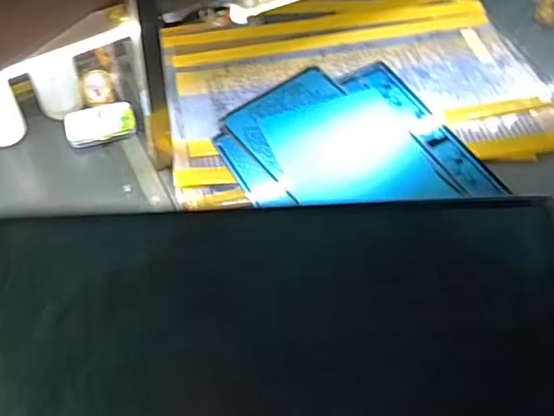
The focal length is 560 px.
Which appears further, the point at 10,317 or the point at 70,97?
the point at 70,97

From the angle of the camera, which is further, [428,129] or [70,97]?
[428,129]

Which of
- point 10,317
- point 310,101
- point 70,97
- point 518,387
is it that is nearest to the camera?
point 10,317

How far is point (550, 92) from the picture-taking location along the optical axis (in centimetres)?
100.1

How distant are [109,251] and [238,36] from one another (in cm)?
68.6

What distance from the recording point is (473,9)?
44.08 inches

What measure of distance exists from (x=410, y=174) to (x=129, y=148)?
0.437 meters

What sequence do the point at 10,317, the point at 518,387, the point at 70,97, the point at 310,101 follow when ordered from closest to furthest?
the point at 10,317 → the point at 518,387 → the point at 70,97 → the point at 310,101

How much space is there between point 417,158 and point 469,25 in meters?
0.336

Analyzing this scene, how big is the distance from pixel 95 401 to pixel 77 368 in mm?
28

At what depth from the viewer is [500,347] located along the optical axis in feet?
1.589

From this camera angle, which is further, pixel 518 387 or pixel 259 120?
pixel 259 120

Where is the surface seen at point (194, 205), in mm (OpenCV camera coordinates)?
(-128, -4, 842)

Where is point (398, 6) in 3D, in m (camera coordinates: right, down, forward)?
(0.219, -0.382, 1.103)

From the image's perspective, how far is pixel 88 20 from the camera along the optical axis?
621mm

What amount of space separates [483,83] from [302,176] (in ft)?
1.204

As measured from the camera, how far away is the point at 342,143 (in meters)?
0.925

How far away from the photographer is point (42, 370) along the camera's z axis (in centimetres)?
40.5

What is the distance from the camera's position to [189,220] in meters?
0.451

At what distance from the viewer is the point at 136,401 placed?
0.432m

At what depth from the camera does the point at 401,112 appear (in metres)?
0.968

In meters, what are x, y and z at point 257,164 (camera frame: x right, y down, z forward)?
(-0.035, -0.069, 0.886)

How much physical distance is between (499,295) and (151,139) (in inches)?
20.15
